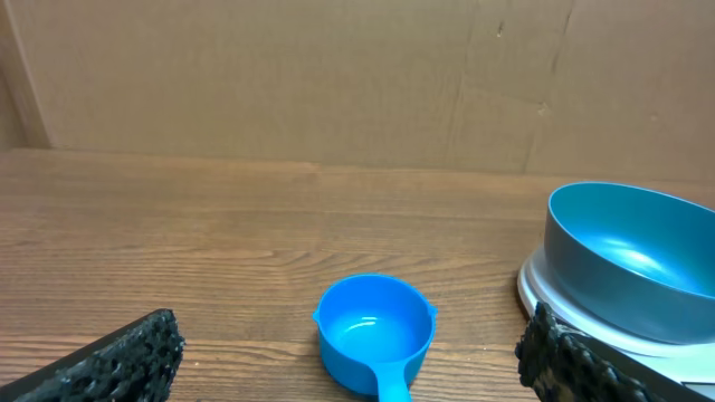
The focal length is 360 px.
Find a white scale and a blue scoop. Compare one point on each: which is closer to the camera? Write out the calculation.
White scale: at (684, 362), depth ≈ 27.8 cm
Blue scoop: at (373, 316), depth ≈ 31.3 cm
Depths: 27.8 < 31.3
Answer: white scale
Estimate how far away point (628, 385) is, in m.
0.063
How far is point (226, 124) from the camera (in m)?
0.592
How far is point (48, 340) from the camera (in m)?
0.286
